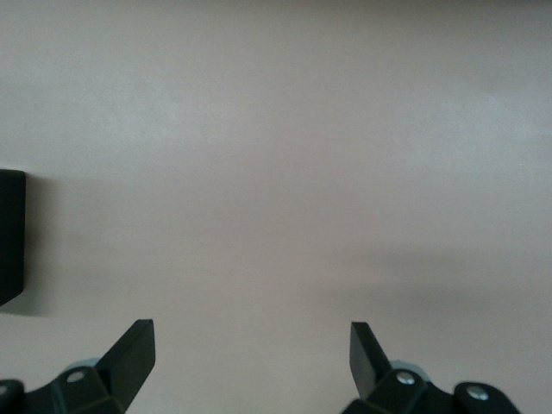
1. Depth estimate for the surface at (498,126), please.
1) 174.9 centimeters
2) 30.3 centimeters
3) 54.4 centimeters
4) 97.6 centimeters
3
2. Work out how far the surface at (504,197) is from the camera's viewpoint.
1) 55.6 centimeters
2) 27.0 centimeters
1
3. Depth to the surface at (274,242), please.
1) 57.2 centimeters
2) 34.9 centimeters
1
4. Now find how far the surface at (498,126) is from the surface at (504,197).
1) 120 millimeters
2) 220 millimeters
1
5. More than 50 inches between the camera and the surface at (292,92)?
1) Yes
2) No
2
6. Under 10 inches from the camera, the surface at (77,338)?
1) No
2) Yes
1
